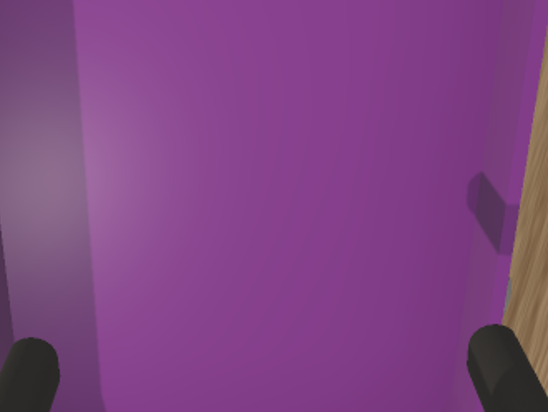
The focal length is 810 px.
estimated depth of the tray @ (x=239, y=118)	231 millimetres
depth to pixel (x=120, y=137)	231 millimetres
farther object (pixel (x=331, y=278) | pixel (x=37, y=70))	Pixel (x=331, y=278)
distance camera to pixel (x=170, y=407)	276 millimetres
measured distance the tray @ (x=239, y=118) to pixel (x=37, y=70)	58 millimetres
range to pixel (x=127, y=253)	248 millimetres
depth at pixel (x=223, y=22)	218 millimetres
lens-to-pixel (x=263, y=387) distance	274 millimetres
